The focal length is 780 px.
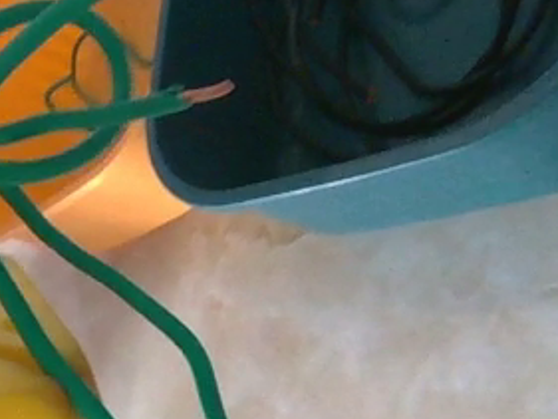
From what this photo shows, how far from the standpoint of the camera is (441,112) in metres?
0.276

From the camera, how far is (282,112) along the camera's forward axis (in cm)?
31.9

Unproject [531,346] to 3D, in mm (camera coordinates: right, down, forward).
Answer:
(71, 39, 234)

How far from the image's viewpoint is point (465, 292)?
25.4cm

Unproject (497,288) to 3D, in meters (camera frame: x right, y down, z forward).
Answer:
(0.065, 0.024, 0.247)

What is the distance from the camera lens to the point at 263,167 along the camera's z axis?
310 mm

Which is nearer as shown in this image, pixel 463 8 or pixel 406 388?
pixel 406 388

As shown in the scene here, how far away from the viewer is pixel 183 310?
0.340m

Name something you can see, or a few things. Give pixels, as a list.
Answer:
- teal tray [449, 132]

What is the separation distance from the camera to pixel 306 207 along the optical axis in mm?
236

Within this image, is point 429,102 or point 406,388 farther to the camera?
point 429,102

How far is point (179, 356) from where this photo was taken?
1.089ft

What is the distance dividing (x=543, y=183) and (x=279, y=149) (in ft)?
0.368

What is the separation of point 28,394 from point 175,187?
167 mm

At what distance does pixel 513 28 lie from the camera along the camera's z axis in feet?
0.886

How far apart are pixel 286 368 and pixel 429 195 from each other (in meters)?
0.096

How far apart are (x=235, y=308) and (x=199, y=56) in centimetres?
10.1

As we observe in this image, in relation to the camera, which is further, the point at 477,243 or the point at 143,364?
the point at 143,364
